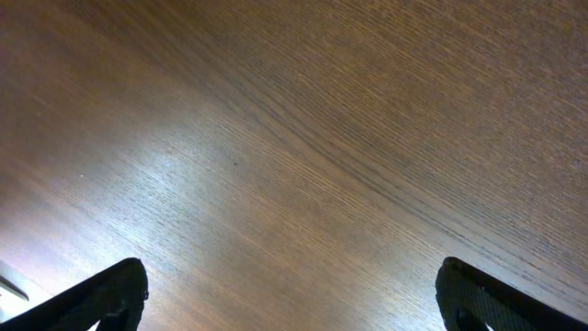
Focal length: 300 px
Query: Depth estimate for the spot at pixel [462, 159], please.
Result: 19.9 cm
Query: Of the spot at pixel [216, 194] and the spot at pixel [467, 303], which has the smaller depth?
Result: The spot at pixel [467, 303]
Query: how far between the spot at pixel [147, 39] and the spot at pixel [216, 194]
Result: 13.9 cm
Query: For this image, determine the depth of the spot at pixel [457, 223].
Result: 21.5 cm
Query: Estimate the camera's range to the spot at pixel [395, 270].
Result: 24.2 cm
